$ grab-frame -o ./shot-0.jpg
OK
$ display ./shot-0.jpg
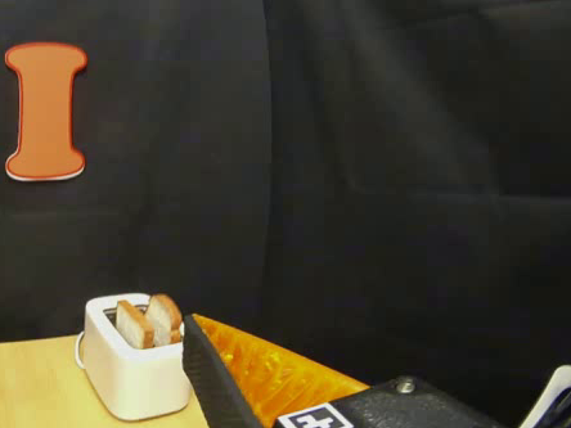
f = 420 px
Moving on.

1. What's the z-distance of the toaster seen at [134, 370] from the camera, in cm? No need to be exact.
Around 49 centimetres.
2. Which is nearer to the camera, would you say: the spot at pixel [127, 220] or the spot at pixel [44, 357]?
I'd say the spot at pixel [44, 357].
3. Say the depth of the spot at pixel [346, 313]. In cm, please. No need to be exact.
Close to 92 centimetres.
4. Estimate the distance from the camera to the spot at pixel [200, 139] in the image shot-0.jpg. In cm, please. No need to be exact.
The spot at pixel [200, 139] in the image shot-0.jpg sits about 89 centimetres away.
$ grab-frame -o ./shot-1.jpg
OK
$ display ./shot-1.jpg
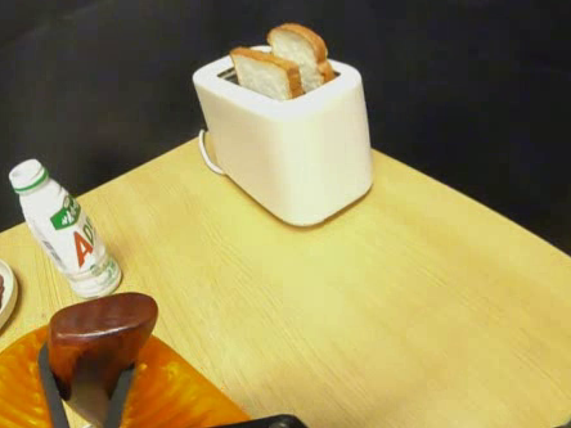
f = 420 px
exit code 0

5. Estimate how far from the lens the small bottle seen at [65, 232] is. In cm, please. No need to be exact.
It's 37 centimetres away.
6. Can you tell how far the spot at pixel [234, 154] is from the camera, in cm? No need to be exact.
That's 51 centimetres.
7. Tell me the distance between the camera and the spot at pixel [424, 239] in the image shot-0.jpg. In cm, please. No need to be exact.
It's roughly 80 centimetres from the lens.
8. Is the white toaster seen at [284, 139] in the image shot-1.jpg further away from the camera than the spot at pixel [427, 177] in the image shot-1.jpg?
no
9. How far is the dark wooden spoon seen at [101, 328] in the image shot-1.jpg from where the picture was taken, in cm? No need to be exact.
10 centimetres from the camera.
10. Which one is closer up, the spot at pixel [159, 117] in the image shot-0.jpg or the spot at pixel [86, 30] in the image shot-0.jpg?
I'd say the spot at pixel [86, 30] in the image shot-0.jpg.
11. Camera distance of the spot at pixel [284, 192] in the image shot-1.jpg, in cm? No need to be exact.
The spot at pixel [284, 192] in the image shot-1.jpg sits about 44 centimetres away.
